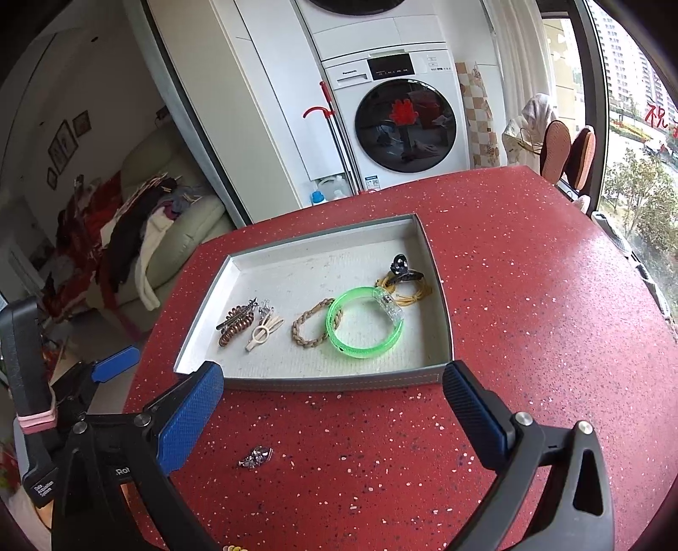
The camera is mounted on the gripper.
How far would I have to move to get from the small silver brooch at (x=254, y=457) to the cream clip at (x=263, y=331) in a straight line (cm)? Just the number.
14.2

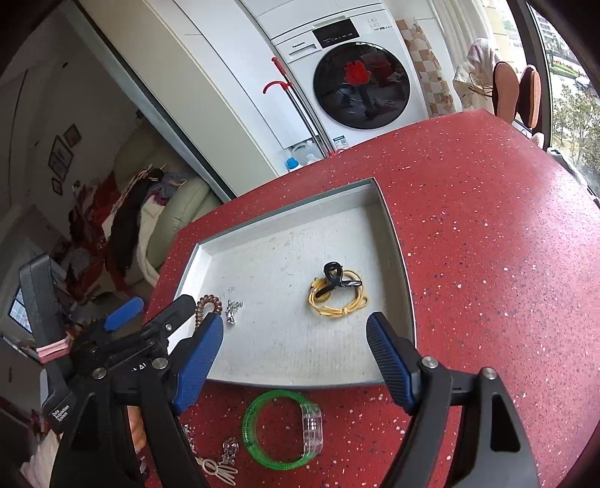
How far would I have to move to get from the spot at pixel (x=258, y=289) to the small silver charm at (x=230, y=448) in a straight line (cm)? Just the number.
18.3

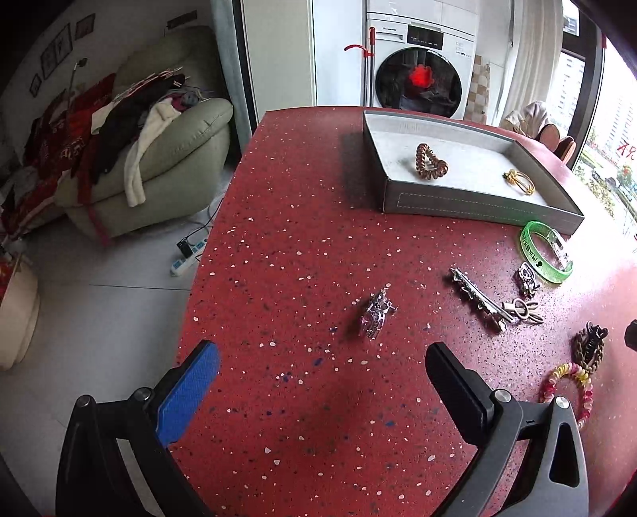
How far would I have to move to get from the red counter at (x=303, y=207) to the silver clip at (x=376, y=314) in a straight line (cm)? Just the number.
13.0

